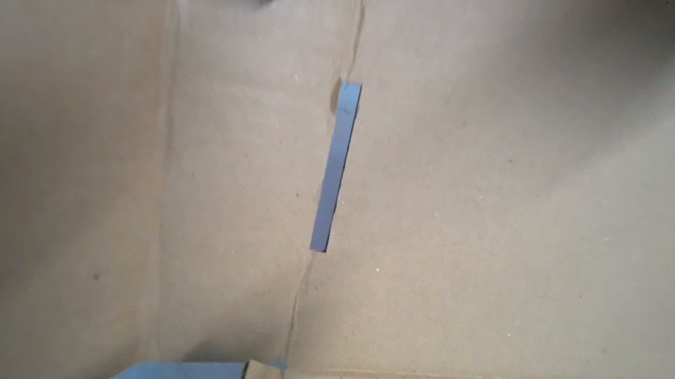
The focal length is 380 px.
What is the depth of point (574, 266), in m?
0.169
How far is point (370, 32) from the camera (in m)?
0.126
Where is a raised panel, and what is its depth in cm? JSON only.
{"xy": [544, 187], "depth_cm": 15.3}
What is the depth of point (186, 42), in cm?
11.7
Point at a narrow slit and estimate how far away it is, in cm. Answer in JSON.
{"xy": [334, 171], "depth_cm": 14.2}
